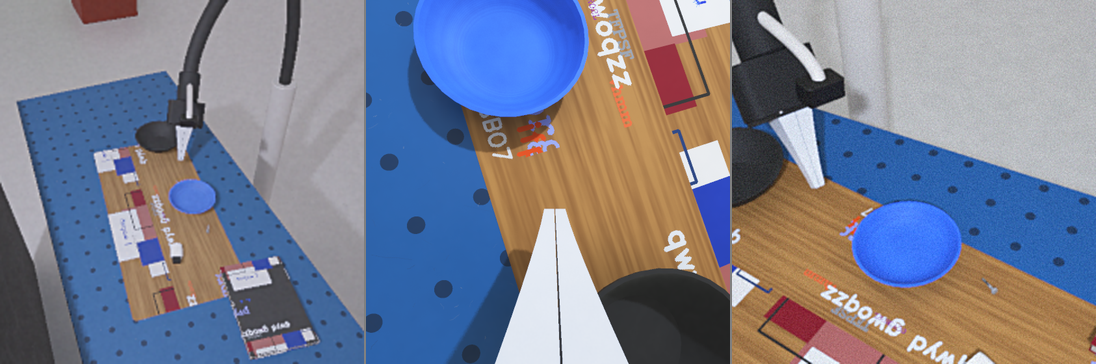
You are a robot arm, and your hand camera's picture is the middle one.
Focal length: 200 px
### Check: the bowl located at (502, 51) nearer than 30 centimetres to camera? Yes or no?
Yes.

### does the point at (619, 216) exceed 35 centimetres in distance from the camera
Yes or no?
No.

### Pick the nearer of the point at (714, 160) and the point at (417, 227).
The point at (417, 227).

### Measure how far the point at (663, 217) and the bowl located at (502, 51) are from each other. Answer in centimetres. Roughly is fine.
Approximately 19 centimetres.

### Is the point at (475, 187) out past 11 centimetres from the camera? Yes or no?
Yes.

